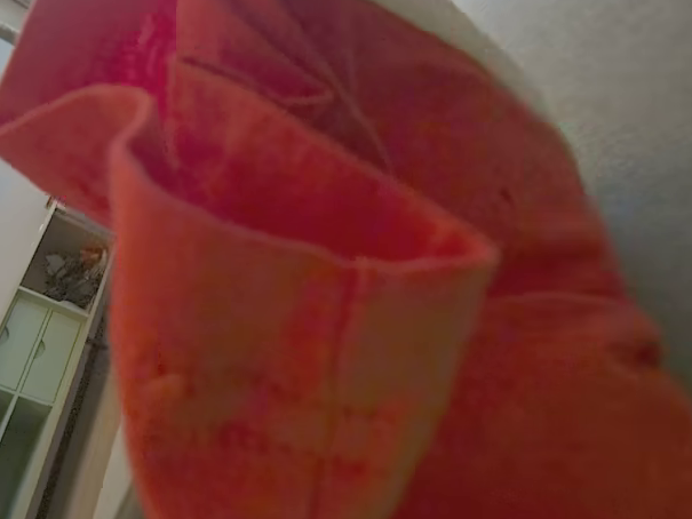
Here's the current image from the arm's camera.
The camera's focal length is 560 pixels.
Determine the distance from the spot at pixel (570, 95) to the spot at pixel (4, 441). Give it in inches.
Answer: Roughly 82.4 in in a straight line.
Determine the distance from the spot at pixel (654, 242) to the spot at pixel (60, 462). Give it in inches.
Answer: Roughly 85.3 in in a straight line.
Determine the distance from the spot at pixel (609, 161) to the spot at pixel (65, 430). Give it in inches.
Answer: Roughly 83.7 in in a straight line.
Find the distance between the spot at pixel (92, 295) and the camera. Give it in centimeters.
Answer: Somewhere near 218.7 cm.
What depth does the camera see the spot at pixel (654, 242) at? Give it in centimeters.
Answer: Around 16.4 cm.
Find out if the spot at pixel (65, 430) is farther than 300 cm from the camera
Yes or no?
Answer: No
